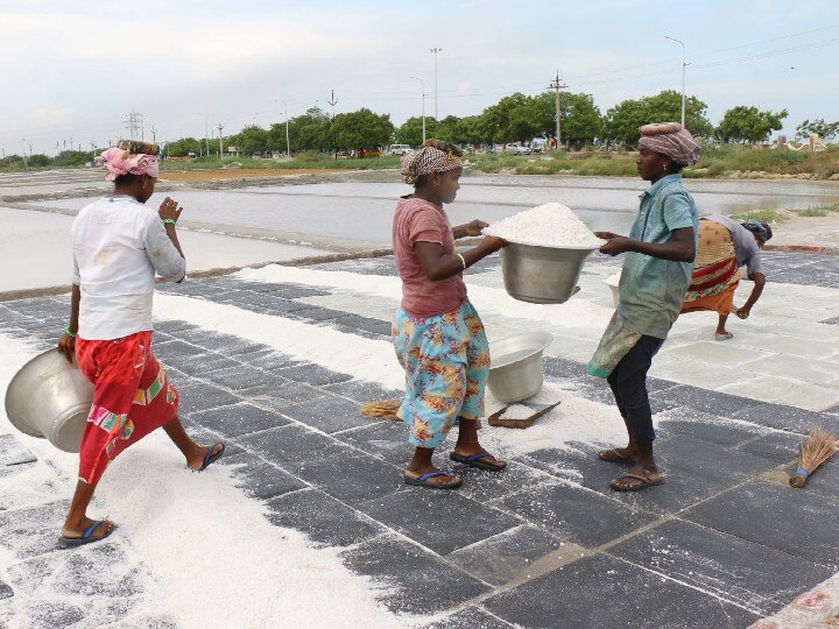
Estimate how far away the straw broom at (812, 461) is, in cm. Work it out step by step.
Edges: (831, 434), (790, 485)
Physical span ≈ 30.1 cm
Span in the image = √((831 − 790)² + (485 − 434)²) = 65 px
Focal length ≈ 850 px
Depth = focal length × physical span ÷ span in the image = 850 × 30.1 ÷ 65 = 393.6 cm
